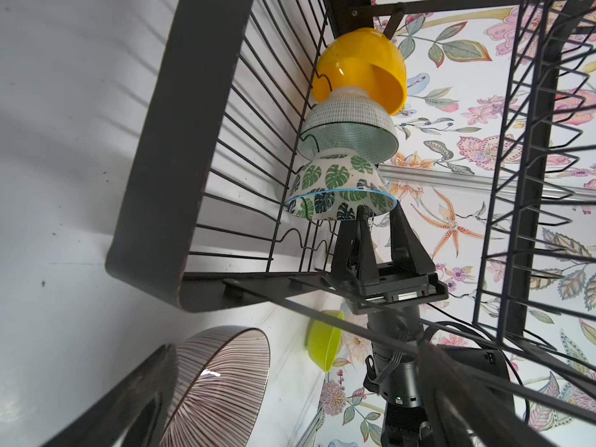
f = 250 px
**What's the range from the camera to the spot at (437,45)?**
416 millimeters.

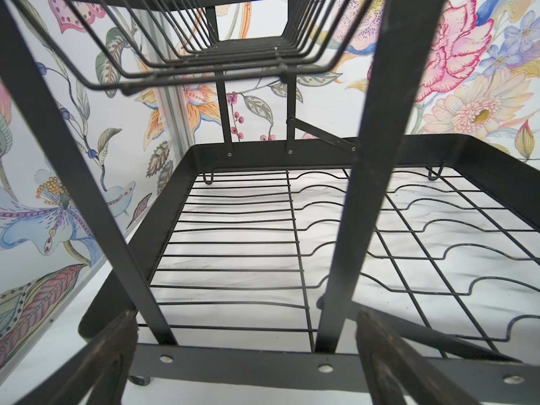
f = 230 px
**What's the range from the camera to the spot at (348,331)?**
207 millimeters.

